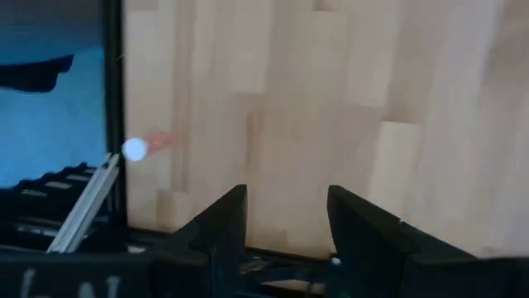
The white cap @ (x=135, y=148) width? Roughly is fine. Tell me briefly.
In reality, the white cap @ (x=135, y=148) is 3 cm wide.
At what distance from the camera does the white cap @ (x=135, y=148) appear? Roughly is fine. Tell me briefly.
Seen from the camera, the white cap @ (x=135, y=148) lies at a depth of 30 cm.
